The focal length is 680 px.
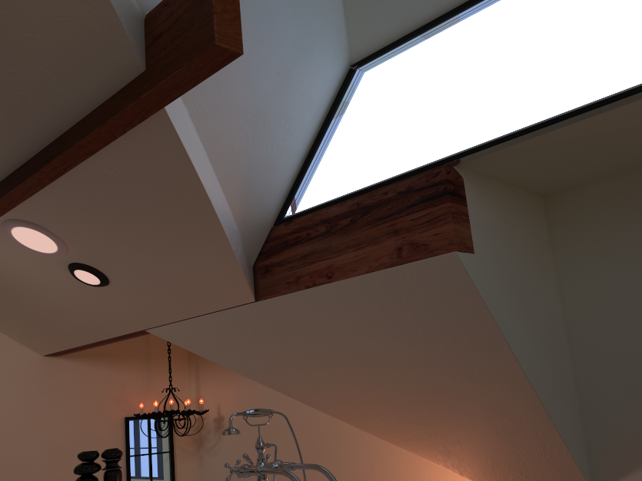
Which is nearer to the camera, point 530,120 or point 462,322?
point 530,120

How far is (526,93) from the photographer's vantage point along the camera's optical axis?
258 cm

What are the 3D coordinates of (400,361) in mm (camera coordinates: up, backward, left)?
(-555, -3101, -366)

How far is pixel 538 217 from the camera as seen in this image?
10.5 feet

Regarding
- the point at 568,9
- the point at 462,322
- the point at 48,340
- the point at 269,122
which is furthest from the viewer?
the point at 48,340

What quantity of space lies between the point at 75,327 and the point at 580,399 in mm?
3150

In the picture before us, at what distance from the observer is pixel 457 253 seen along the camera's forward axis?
263 cm

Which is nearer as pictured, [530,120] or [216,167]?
[530,120]

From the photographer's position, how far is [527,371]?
277 centimetres

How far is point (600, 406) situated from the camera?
294 centimetres

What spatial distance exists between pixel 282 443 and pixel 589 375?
108 inches

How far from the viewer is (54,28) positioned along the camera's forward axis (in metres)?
2.20

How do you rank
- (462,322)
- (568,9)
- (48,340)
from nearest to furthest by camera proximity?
(568,9), (462,322), (48,340)

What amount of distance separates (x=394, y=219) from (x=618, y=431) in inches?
51.6

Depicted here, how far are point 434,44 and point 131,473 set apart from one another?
4.23 m

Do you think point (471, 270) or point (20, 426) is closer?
point (471, 270)

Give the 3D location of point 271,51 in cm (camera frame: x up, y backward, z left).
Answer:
(77, -284, 20)

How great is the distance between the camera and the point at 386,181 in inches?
115

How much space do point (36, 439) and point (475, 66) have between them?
415cm

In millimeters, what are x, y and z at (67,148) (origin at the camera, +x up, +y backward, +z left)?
(352, -2623, 975)

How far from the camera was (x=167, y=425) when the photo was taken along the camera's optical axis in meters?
5.47

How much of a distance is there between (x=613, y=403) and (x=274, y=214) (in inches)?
69.4

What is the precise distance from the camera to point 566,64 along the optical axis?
2.49m
